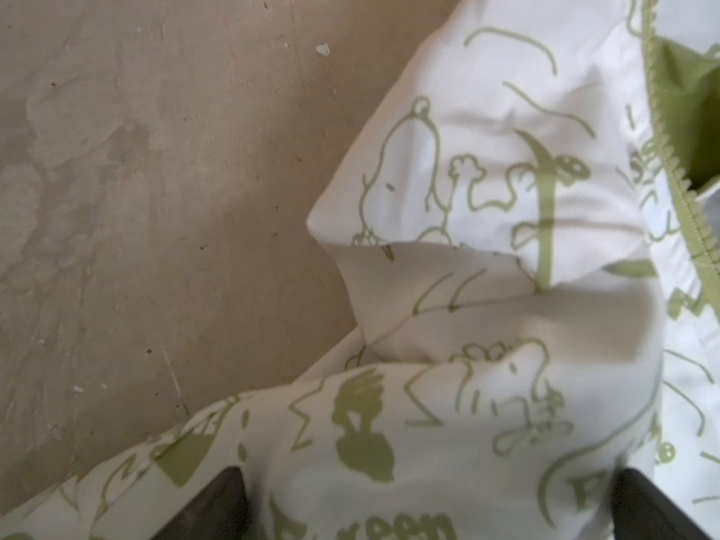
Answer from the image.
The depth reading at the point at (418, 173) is 8.8 centimetres.
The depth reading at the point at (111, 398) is 16.0 centimetres.
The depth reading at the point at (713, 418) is 11.2 centimetres.
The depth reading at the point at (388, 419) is 8.3 centimetres.
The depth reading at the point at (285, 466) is 9.1 centimetres.
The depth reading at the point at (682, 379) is 11.2 centimetres.
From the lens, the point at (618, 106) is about 8.9 centimetres away.
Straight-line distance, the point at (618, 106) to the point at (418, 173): 5.0 centimetres.
